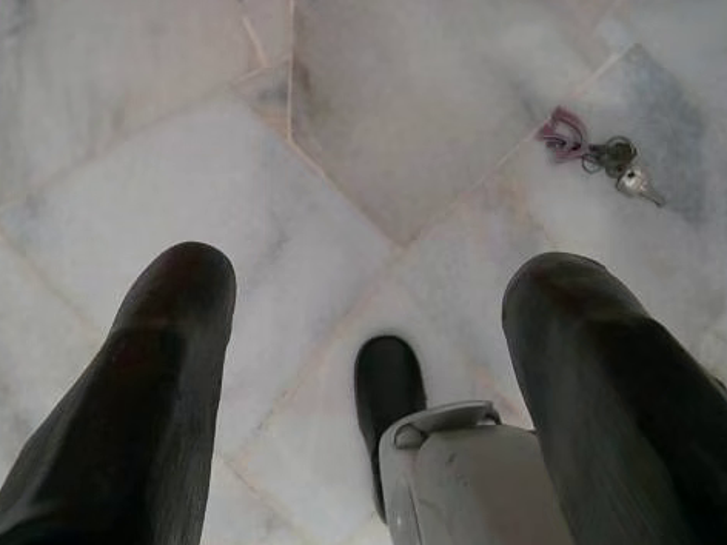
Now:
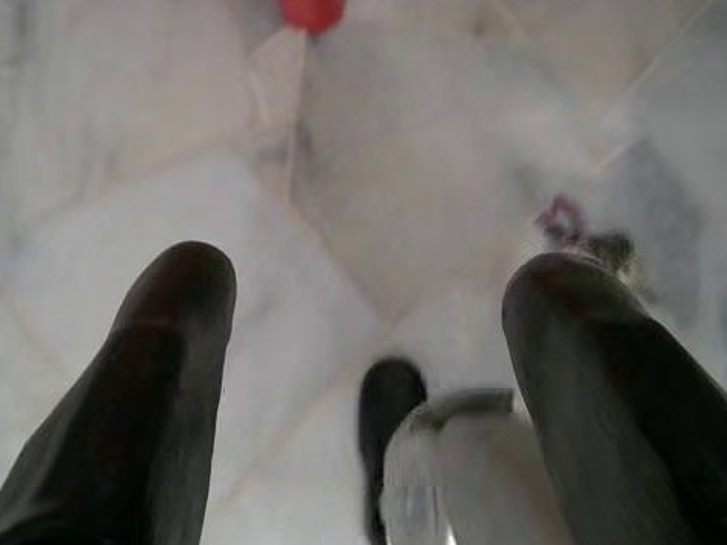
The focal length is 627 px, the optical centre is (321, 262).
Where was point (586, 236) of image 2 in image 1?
[587, 145]
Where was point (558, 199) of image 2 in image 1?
[557, 111]
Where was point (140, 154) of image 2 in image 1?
[145, 107]
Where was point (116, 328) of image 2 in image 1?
on the gripper
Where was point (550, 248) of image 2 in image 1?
[553, 160]
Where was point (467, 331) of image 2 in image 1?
[477, 249]
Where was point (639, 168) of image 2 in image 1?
[636, 73]
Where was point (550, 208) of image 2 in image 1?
[550, 121]
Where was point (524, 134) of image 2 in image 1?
[517, 51]
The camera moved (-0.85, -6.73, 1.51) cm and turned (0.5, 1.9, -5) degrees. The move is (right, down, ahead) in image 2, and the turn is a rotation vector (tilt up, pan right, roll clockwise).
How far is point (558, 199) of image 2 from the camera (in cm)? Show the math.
Match in image 1: (557, 111)
Lens distortion: small
Without the rotation = (557, 111) rotated by (-0.5, -1.9, 5) degrees = (545, 138)
Parallax in y = 138 - 199 = -61 px
Pixels from centre = 138 - 262 = -124 px
Depth = (focal length × move down - pixels from centre × move ahead) / parallax = (627 × (-6.73) - (-124) × 1.51) / (-61) = (-4219.71 - (-187.24)) / (-61) = -4032.47 / (-61) = 66.1 cm
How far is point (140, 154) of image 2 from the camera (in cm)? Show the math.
Match in image 1: (145, 107)
Lens distortion: small
Without the rotation = (145, 107) rotated by (-0.5, -1.9, 5) degrees = (137, 96)
Parallax in y = 96 - 154 = -58 px
Pixels from centre = 96 - 262 = -166 px
Depth = (focal length × move down - pixels from centre × move ahead) / parallax = (627 × (-6.73) - (-166) × 1.51) / (-58) = (-4219.71 - (-250.66)) / (-58) = -3969.05 / (-58) = 68.4 cm
